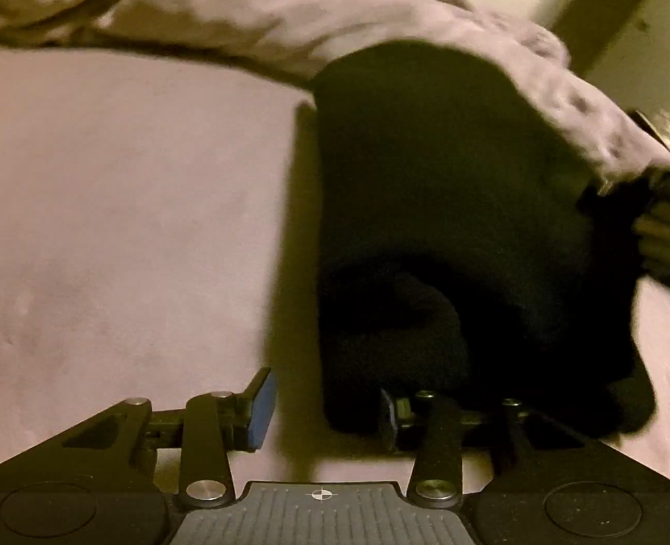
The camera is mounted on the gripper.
Query: How far off is the lilac sheet at (86, 231) from whoever took this picture?
Result: It's about 19.7 centimeters away.
Query: How far into the scene is the point at (368, 27), counting from the camera?
Result: About 36.9 centimeters from the camera.
Query: For this image, determine the depth of the point at (315, 441).
Result: Looks like 18.6 centimeters.
Query: From where the camera stands, is the point at (369, 44) or the point at (638, 146) closer?
Result: The point at (369, 44) is closest.
Query: How far is it from the point at (84, 74) over to the point at (256, 312)?
Result: ~29.0 centimeters
Query: In this image, is the point at (256, 312) over 40 centimeters away from the camera?
Result: No
Query: Estimate the distance between the camera and the point at (84, 74).
Result: I'd say 27.6 centimeters.
